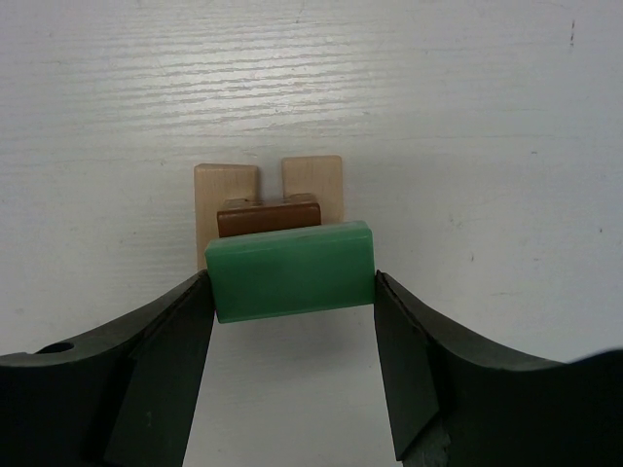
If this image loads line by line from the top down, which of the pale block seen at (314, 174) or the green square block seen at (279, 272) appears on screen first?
The pale block.
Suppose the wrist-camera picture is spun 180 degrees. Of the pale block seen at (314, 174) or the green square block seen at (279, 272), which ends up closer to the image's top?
The green square block.
